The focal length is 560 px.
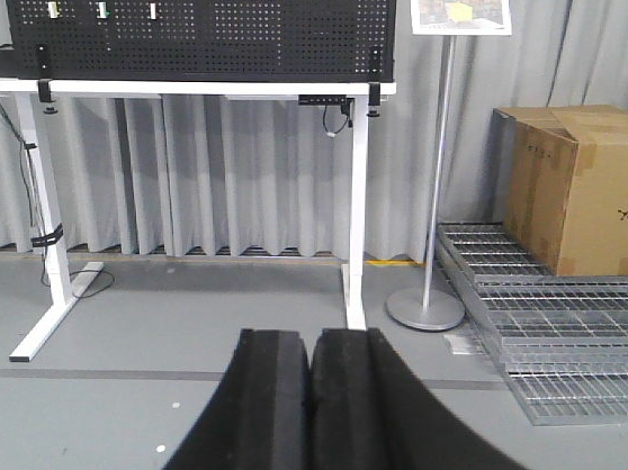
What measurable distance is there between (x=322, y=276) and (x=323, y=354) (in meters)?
2.181

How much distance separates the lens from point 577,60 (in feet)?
7.363

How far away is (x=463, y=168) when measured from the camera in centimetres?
241.8

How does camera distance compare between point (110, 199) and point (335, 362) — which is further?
point (110, 199)

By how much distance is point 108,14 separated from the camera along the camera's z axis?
140.6cm

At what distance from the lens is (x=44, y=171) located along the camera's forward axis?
180.4 cm

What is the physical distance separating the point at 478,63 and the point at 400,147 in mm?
460

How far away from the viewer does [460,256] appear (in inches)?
79.87

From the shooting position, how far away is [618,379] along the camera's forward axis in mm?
1646

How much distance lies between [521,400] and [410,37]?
4.348ft

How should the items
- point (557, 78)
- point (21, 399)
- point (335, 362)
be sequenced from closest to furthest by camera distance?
point (335, 362), point (21, 399), point (557, 78)

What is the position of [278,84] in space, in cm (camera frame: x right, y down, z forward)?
(-9.3, -39.6, 146.1)

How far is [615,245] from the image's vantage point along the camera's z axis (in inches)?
71.51

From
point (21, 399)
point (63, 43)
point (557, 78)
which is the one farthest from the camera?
point (557, 78)

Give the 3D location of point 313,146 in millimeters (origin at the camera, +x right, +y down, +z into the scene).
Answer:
(-2, -355, 2227)

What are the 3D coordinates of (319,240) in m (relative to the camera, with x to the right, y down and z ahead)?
(0.022, 0.022, 2.399)

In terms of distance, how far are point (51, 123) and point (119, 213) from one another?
0.441m

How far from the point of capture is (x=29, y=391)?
1.584 metres

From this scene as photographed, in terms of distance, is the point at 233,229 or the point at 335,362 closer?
the point at 335,362

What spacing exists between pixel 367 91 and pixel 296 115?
0.759 meters

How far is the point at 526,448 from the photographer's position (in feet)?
4.665

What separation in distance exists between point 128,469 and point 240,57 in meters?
1.050

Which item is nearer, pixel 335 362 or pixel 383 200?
pixel 335 362
